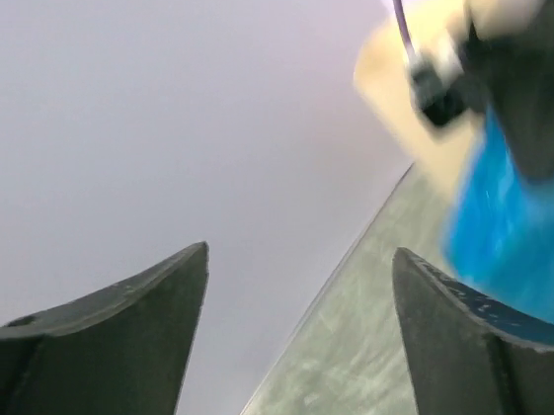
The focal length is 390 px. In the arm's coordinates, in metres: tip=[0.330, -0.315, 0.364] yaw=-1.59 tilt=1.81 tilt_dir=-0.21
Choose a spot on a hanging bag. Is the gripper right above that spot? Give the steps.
Hanging bag: pixel (553, 246)
Spot straight below the gripper: below the image
Offset right in the image ≈ 0.083 m
Offset up in the image ≈ 0.025 m
Image right, in the arm's axes = (cos(yaw), sin(yaw)) = (cos(-1.59), sin(-1.59)) = (-0.019, -1.000)
Image up, in the arm's axes = (-sin(yaw), cos(yaw)) = (1.000, -0.019)
Move = offset right · image right + offset up · image up = 0.083 · (-0.019, -1.000) + 0.025 · (1.000, -0.019) = (0.023, -0.083) m
Goal = tip + move = (0.330, -0.315) + (0.023, -0.083) = (0.353, -0.398) m
Length of the move = √(0.023² + (-0.083)²) = 0.086 m
Lined up (within 0.02 m)? 0.086 ≥ 0.02, so no
